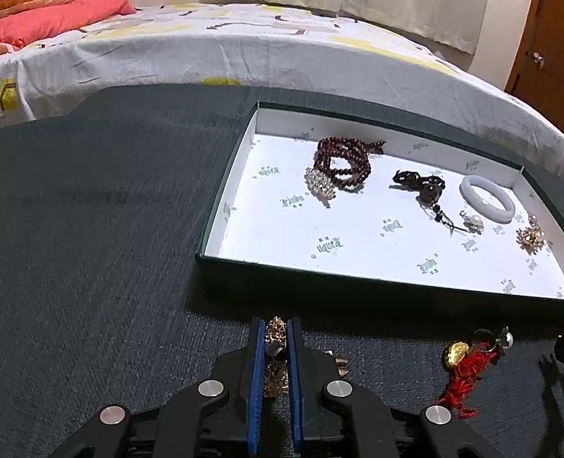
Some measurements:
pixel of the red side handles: Not visible
